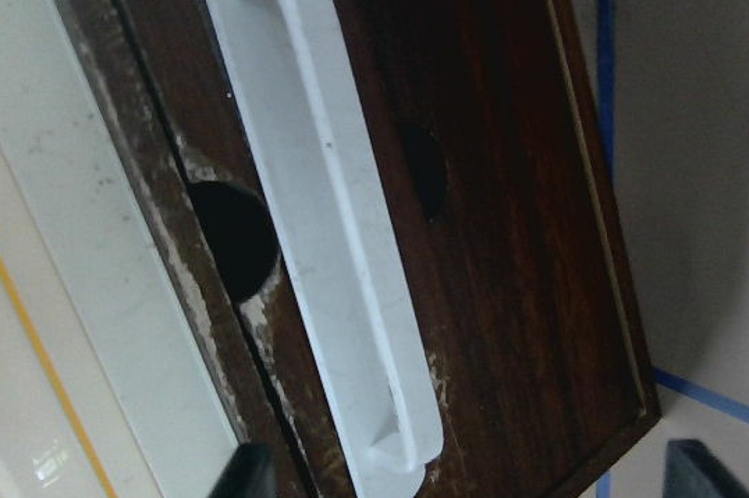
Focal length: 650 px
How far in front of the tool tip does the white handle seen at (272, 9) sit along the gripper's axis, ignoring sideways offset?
2.2 inches in the pointing direction.
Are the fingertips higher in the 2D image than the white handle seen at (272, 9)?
No.
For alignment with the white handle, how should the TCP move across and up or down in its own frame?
That's 2.2 inches to the left and 4.4 inches up.
